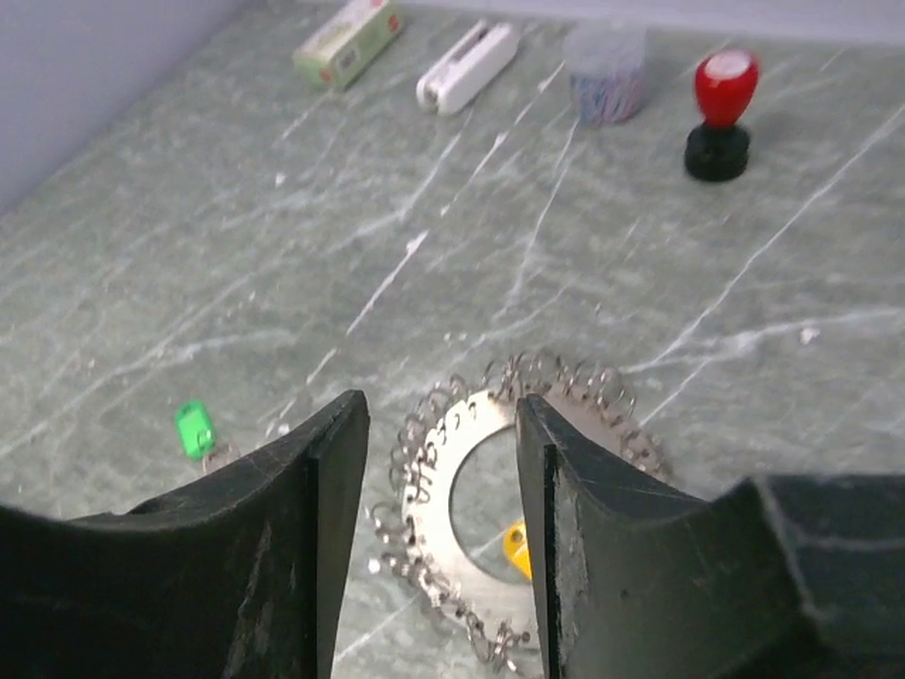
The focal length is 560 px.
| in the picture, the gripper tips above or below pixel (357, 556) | above |
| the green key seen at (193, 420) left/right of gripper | left |
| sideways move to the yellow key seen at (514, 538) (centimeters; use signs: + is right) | +2.9 |
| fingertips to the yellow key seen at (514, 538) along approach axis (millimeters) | 19 |
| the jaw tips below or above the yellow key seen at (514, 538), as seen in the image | above |
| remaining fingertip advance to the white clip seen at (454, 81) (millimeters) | 386 |
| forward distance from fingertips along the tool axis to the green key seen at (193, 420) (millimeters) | 113 |
